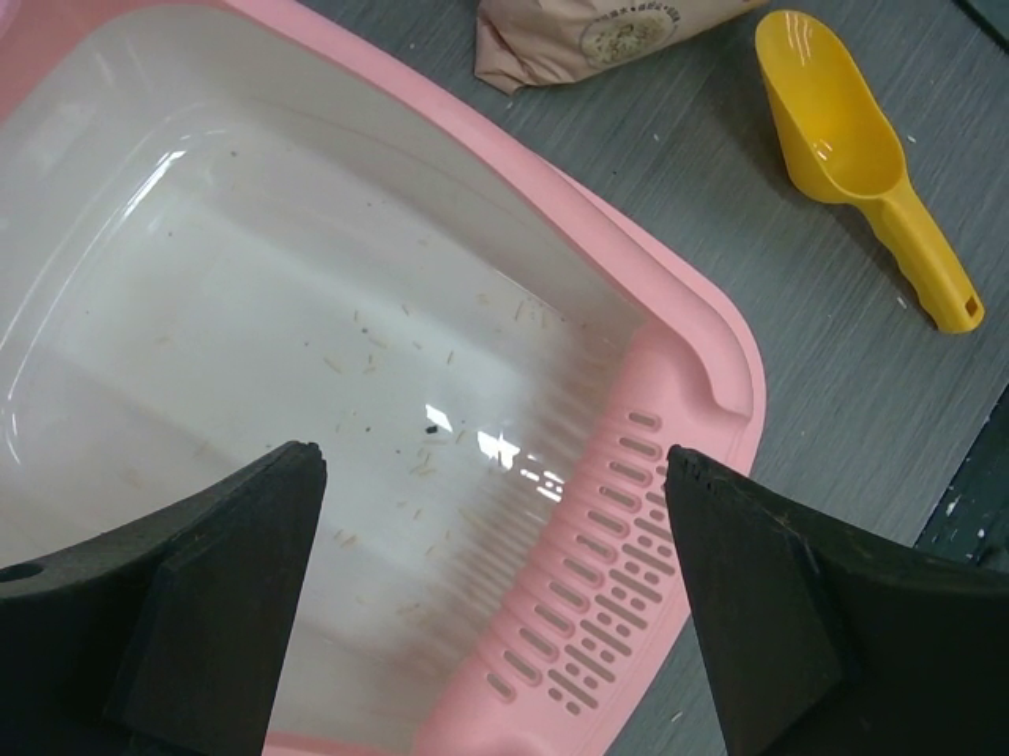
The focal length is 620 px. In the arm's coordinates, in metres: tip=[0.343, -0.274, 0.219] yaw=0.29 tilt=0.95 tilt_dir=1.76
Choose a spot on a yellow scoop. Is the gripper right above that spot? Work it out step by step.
Yellow scoop: at (842, 150)
Where the gripper would land: (444, 437)
Error right in the picture ≈ 0.238 m
Error up in the picture ≈ 0.172 m
Picture right, in the arm's axes = (cos(yaw), sin(yaw)) = (cos(0.29), sin(0.29)) = (0.958, 0.286)
Picture up, in the arm's axes = (-sin(yaw), cos(yaw)) = (-0.286, 0.958)
Move = error right × picture right + error up × picture up = 0.238 × (0.958, 0.286) + 0.172 × (-0.286, 0.958) = (0.179, 0.233) m
Goal = tip + move = (0.343, -0.274) + (0.179, 0.233) = (0.522, -0.041) m
Distance to move = √(0.179² + 0.233²) = 0.294 m
Lined up (within 0.02 m)? 0.294 ≥ 0.02, so no
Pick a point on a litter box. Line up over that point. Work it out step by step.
Litter box: at (271, 243)
Where the gripper would land: (444, 437)
Error right in the picture ≈ -0.095 m
Error up in the picture ≈ 0.106 m
Picture right, in the arm's axes = (cos(yaw), sin(yaw)) = (cos(0.29), sin(0.29)) = (0.958, 0.286)
Picture up, in the arm's axes = (-sin(yaw), cos(yaw)) = (-0.286, 0.958)
Move = error right × picture right + error up × picture up = -0.095 × (0.958, 0.286) + 0.106 × (-0.286, 0.958) = (-0.121, 0.074) m
Goal = tip + move = (0.343, -0.274) + (-0.121, 0.074) = (0.222, -0.200) m
Distance to move = √((-0.121)² + 0.074²) = 0.142 m
Lined up before the move (within 0.02 m)? 0.142 ≥ 0.02, so no
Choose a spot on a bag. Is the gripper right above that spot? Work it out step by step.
Bag: at (538, 43)
Where the gripper would land: (444, 437)
Error right in the picture ≈ 0.045 m
Error up in the picture ≈ 0.208 m
Picture right, in the arm's axes = (cos(yaw), sin(yaw)) = (cos(0.29), sin(0.29)) = (0.958, 0.286)
Picture up, in the arm's axes = (-sin(yaw), cos(yaw)) = (-0.286, 0.958)
Move = error right × picture right + error up × picture up = 0.045 × (0.958, 0.286) + 0.208 × (-0.286, 0.958) = (-0.016, 0.212) m
Goal = tip + move = (0.343, -0.274) + (-0.016, 0.212) = (0.327, -0.062) m
Distance to move = √((-0.016)² + 0.212²) = 0.213 m
Lined up (within 0.02 m)? 0.213 ≥ 0.02, so no
